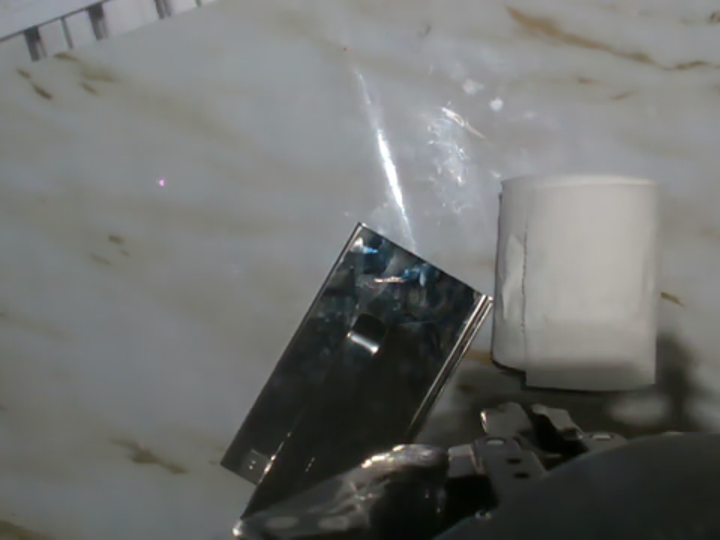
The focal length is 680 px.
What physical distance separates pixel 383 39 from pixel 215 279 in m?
0.189

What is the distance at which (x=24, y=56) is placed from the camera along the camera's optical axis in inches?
18.01

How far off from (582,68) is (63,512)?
0.446 metres

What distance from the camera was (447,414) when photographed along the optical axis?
1.444ft

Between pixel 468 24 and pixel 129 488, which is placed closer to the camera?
pixel 468 24

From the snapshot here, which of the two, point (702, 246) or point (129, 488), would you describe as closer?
point (702, 246)

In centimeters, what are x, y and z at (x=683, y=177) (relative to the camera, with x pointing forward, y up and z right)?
(42.0, 5.9, 20.5)

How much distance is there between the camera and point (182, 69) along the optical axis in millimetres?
448

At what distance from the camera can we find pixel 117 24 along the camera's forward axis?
451mm

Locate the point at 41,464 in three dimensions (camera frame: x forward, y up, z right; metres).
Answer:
(0.466, -0.129, -0.210)

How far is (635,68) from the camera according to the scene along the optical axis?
1.381ft

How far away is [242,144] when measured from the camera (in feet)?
1.464

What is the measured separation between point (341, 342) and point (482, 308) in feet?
0.308

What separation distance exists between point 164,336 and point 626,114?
0.331 m

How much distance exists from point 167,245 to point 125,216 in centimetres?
3.3

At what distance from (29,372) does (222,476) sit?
0.475 ft

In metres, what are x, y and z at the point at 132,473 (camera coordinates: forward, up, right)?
(0.461, -0.134, -0.149)

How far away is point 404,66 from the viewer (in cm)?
43.5

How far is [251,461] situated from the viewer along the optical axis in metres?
0.451

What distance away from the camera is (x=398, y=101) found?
436 millimetres
